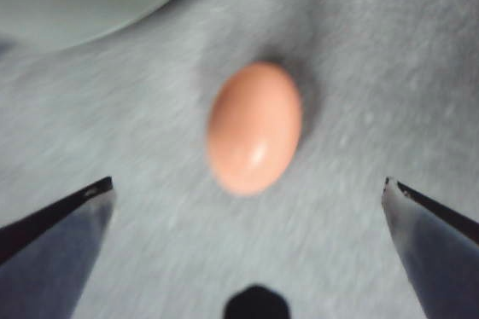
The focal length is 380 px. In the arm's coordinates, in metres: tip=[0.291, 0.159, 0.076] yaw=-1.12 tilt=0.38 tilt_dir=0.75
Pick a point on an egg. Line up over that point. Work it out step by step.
Egg: at (254, 120)
Going straight down, the gripper lands at: (259, 171)
Gap right in the picture: about -0.003 m
Gap up in the picture: about 0.022 m
Picture right, in the arm's axes = (cos(yaw), sin(yaw)) = (cos(-1.12), sin(-1.12)) = (0.436, -0.900)
Picture up, in the arm's axes = (-sin(yaw), cos(yaw)) = (0.900, 0.436)
Move = gap right * picture right + gap up * picture up = -0.003 * (0.436, -0.900) + 0.022 * (0.900, 0.436) = (0.018, 0.012) m
New position = tip + move = (0.291, 0.159) + (0.018, 0.012) = (0.309, 0.171) m
Distance to move = sqrt(0.018^2 + 0.012^2) = 0.022 m
Lined up already (within 0.02 m)? 0.022 >= 0.02, so no
